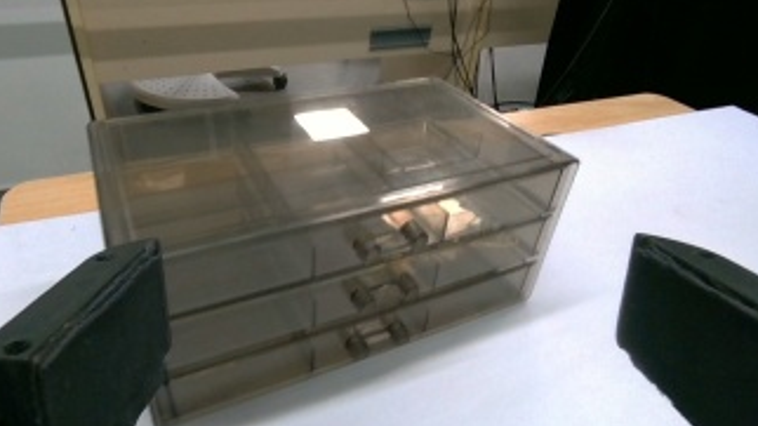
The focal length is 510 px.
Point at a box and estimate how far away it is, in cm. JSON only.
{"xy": [349, 210], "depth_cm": 22.0}
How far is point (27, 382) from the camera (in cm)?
5.7
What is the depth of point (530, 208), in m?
0.277
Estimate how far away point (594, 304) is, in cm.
33.3
